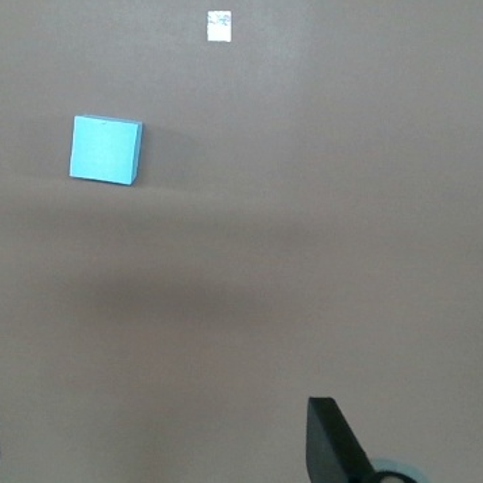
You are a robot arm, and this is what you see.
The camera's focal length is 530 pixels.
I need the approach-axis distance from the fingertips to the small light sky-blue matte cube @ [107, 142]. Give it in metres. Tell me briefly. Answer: Estimated 0.361 m.
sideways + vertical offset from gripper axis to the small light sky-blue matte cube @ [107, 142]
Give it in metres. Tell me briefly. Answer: 0.070 m left and 0.096 m up.
